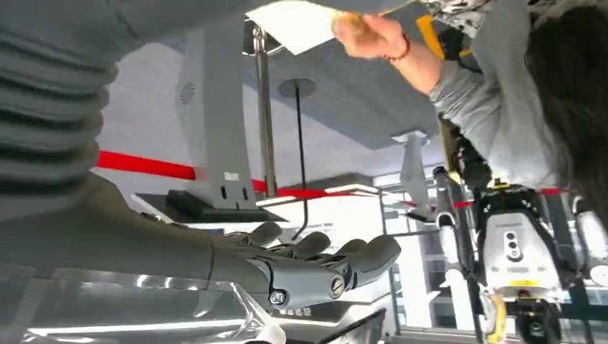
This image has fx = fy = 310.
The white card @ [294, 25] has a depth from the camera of 54 centimetres.
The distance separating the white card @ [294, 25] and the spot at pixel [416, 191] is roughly 278 centimetres.
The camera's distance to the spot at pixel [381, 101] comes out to 242 centimetres.
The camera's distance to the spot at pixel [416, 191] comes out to 304 centimetres.
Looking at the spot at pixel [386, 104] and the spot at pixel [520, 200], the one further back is the spot at pixel [386, 104].
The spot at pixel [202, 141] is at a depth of 107 centimetres.
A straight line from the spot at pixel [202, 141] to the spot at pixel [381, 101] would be 171 centimetres long.
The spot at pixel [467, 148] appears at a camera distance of 162 centimetres.
